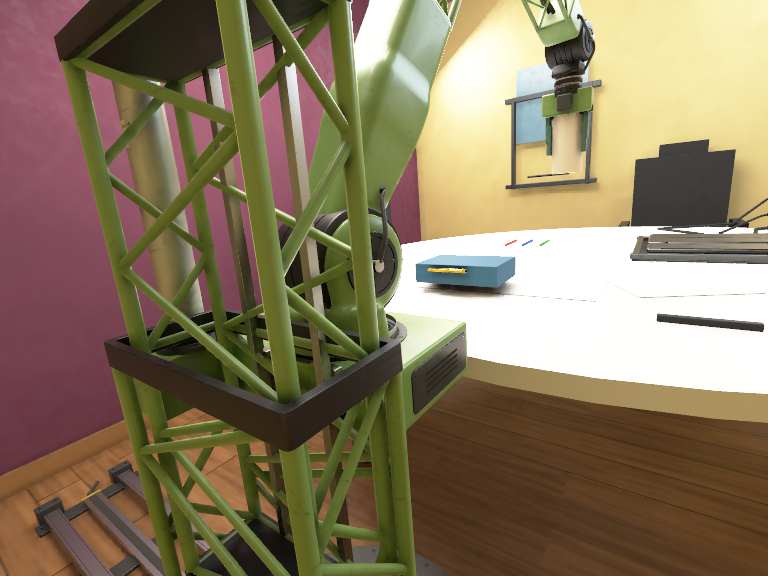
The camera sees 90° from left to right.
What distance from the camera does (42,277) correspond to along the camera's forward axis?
1.525 m

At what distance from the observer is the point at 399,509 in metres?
0.396

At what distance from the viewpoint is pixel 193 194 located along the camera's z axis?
0.299 meters

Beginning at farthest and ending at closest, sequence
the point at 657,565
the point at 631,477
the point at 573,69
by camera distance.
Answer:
the point at 631,477, the point at 657,565, the point at 573,69

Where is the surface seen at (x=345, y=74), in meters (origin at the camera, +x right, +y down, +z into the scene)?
(-0.031, -0.171, 0.305)

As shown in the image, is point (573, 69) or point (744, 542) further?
point (744, 542)

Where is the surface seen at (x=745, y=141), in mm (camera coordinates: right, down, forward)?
(2316, -939, 2442)

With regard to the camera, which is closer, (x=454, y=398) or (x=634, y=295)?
(x=634, y=295)

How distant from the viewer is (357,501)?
132.0 cm

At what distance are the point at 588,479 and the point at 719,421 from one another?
2.423 ft

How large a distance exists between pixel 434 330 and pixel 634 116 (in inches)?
121.46

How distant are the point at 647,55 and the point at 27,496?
4152mm

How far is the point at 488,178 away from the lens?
3429mm

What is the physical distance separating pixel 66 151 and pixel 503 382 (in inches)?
74.87

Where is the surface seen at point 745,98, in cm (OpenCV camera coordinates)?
(227.5, -119.2, 239.8)

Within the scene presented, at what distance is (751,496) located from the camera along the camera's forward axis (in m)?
1.215

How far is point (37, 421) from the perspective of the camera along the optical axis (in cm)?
154.4

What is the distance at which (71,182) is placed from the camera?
1.579m

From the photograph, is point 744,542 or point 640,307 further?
point 744,542

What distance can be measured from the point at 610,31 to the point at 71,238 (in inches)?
138.07

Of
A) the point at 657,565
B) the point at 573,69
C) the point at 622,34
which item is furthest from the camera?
the point at 622,34

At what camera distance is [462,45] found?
3293 mm

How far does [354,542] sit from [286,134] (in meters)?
1.222
